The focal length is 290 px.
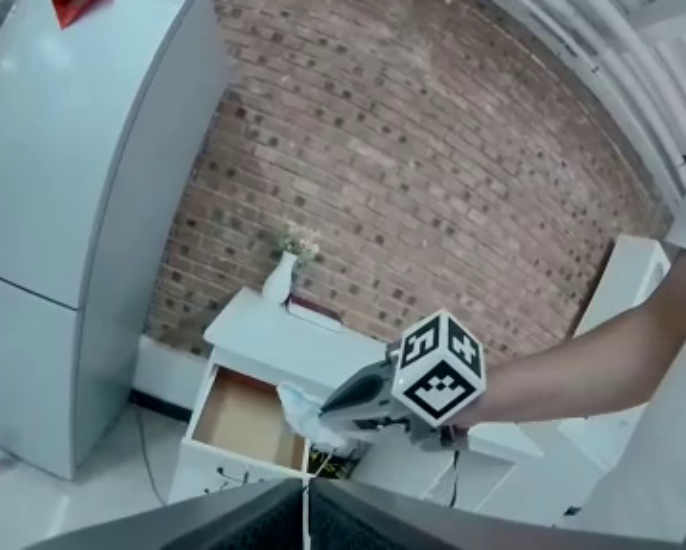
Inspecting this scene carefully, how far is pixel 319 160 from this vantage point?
1343 mm

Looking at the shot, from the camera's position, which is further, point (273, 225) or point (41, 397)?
point (273, 225)

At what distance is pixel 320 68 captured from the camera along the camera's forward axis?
1.28 meters

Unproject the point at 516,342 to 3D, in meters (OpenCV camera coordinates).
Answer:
(1.113, 0.385, 1.702)

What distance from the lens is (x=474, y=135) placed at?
4.784ft

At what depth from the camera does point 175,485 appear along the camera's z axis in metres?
0.78

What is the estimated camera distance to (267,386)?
3.070ft

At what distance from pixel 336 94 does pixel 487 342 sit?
156.2cm

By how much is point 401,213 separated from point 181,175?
1001 millimetres

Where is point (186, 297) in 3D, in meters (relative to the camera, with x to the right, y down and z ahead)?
(-0.768, 0.092, 1.314)

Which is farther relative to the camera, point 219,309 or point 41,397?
point 219,309

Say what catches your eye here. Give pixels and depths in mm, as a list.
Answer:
- grey fridge [68,198]: 539 mm
- drawer [242,426]: 769 mm

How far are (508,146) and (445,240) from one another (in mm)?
654

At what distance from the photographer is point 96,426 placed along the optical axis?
84.7 cm

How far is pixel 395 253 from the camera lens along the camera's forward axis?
1474mm

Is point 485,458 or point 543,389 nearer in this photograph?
point 543,389

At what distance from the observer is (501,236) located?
5.141ft

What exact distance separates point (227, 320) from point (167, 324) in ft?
2.38
